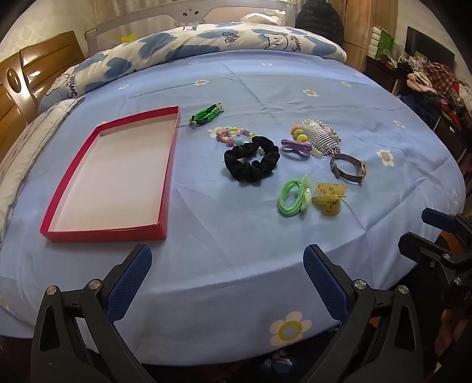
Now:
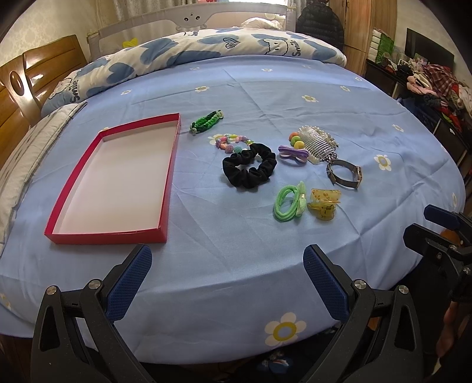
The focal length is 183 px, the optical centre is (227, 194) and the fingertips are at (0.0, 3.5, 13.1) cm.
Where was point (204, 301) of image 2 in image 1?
[206, 301]
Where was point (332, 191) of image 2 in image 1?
[337, 185]
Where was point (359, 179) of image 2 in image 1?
[363, 173]
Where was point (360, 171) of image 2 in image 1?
[364, 165]
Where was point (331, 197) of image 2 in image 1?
[336, 192]
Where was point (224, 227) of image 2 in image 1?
[226, 223]
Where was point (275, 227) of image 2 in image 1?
[279, 223]
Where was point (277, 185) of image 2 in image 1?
[281, 179]
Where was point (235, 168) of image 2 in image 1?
[237, 162]
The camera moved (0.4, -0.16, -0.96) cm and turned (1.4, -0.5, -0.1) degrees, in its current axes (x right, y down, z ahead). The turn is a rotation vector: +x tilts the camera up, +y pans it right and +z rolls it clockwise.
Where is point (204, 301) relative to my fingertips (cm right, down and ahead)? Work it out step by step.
Same point in image 1: (206, 301)
Lens distortion: too large to triangulate
Estimated depth: about 15.2 cm
Right of the camera: about -2.2 cm
Down from the camera: about 10.2 cm
From the fingertips = (right, down, depth) - fingertips = (-2.2, 10.2, 15.2) - (0.0, 3.5, 13.1) = (-2.2, 6.7, 2.1) cm
Between the fingers? no
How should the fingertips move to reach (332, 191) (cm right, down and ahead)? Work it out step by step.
Same point in image 1: (337, 185)
Lens distortion: too large to triangulate
Estimated depth: about 19.9 cm
Right of the camera: about 12.9 cm
Down from the camera: about -0.4 cm
From the fingertips = (right, down, depth) - fingertips = (12.9, -0.4, 19.9) - (0.0, 3.5, 13.1) = (12.9, -3.9, 6.8) cm
Between the fingers? no
